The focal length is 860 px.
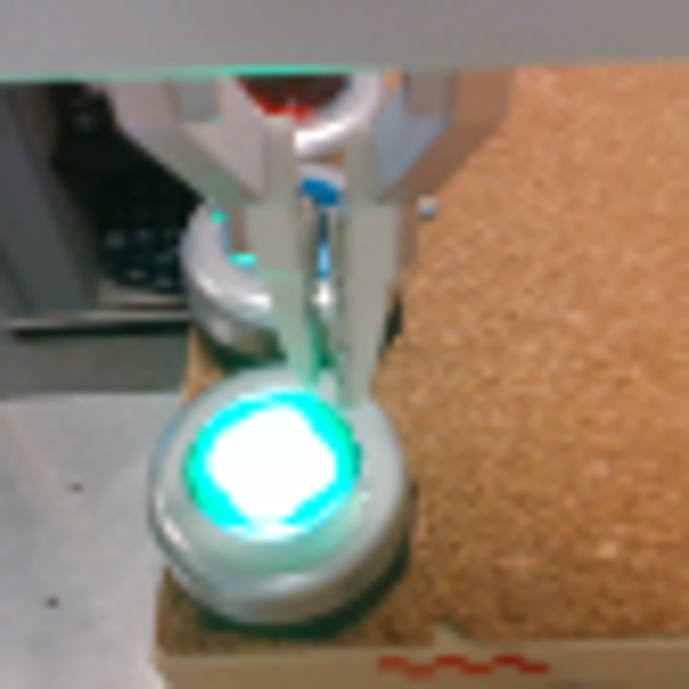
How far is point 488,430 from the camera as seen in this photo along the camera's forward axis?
0.268m

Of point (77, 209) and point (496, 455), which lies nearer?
point (496, 455)

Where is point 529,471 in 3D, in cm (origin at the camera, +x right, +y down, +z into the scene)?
(5.3, 3.8, 25.9)

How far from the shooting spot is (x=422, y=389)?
278 millimetres

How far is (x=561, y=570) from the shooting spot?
24.1 centimetres

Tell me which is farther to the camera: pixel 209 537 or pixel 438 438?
pixel 438 438

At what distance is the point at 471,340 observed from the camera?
28.9cm

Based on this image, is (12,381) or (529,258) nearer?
(529,258)

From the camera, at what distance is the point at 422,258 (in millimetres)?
312

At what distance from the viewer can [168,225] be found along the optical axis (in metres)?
1.870

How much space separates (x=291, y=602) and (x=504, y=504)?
0.073m

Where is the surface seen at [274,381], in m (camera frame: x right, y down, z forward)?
(-0.022, 0.010, 0.238)

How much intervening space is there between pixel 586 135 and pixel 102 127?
1521mm

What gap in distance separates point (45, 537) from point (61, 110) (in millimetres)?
1172

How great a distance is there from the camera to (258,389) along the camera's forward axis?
0.775 feet

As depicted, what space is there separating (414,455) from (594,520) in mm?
55

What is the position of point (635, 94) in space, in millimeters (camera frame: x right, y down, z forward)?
(117, -105, 361)

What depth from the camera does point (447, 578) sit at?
0.240 meters

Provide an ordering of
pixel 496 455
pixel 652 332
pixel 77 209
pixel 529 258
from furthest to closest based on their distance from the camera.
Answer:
pixel 77 209, pixel 529 258, pixel 652 332, pixel 496 455

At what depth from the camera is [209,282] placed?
0.258 metres

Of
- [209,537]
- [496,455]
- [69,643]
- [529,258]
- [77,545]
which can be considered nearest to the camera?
[209,537]

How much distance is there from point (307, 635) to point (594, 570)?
81 mm

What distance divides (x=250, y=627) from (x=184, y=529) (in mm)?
32
